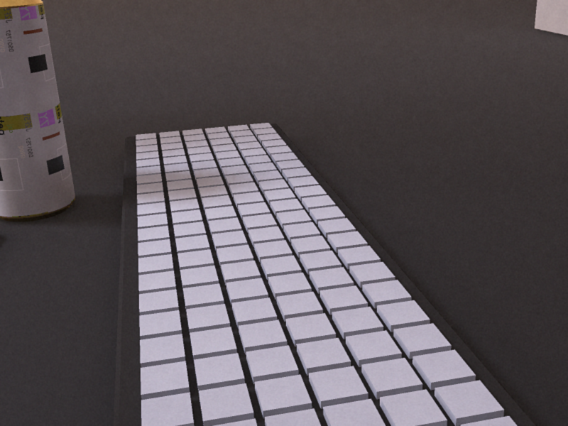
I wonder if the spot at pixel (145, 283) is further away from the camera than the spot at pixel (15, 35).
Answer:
no
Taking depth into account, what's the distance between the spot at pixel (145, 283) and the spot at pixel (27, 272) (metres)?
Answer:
0.093 metres
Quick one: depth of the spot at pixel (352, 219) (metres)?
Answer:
0.368 metres
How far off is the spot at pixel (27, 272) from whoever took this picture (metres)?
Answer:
0.356 metres
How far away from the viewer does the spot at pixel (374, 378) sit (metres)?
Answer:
0.227 metres
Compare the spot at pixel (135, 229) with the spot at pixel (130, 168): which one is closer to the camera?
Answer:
the spot at pixel (135, 229)
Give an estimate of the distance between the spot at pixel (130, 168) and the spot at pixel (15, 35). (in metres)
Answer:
0.123 metres
